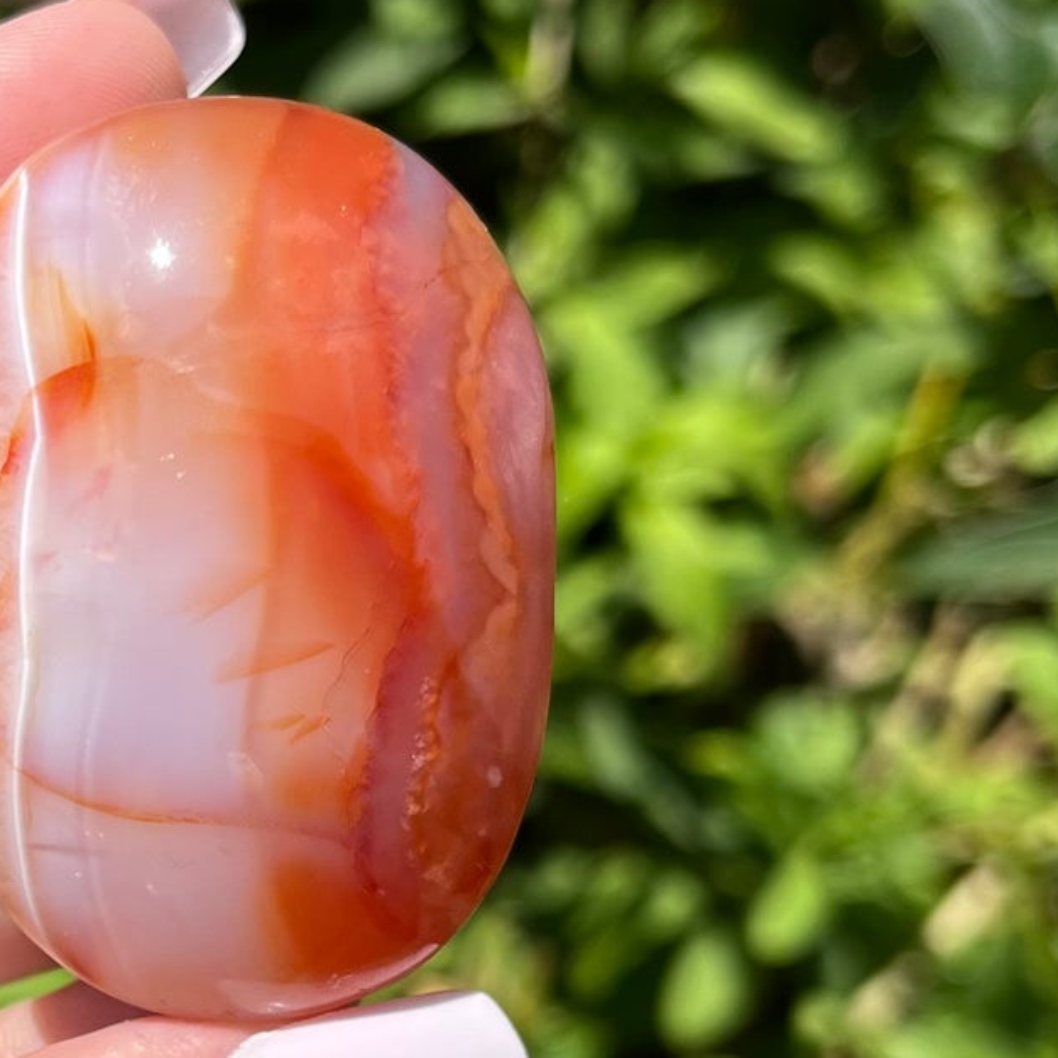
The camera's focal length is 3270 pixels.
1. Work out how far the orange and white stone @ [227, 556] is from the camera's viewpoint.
0.211 metres
